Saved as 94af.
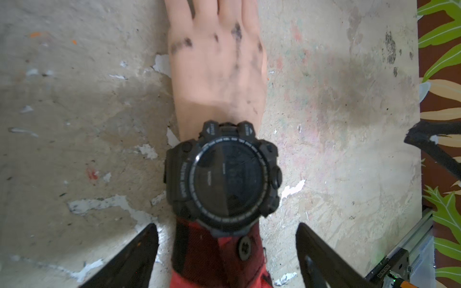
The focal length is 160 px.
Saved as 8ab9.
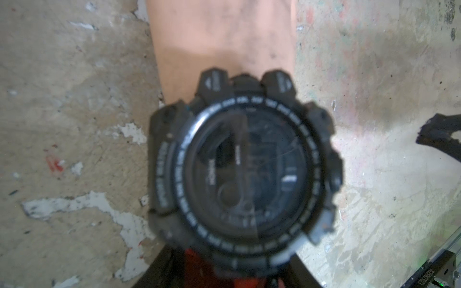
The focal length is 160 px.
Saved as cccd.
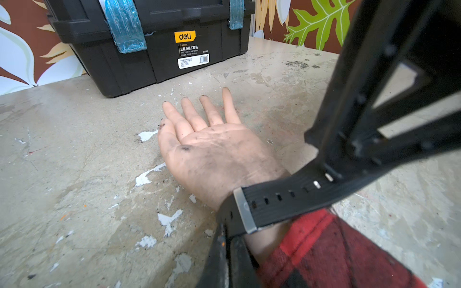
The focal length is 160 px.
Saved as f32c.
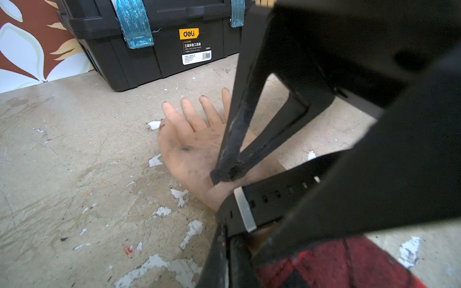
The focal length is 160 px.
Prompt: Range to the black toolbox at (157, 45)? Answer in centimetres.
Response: 32.1 cm.

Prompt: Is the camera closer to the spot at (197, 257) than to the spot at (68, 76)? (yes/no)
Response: Yes.

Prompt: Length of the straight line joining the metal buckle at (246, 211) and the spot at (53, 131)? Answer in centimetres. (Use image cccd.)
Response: 31.3 cm.

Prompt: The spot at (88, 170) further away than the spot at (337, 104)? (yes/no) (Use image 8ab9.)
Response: No.

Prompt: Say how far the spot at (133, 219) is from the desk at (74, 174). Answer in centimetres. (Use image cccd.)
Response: 10.0 cm.

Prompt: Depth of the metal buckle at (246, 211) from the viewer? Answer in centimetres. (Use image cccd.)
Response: 8.1 cm.

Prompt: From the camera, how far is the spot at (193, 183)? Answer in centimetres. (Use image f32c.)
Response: 10.9 cm.

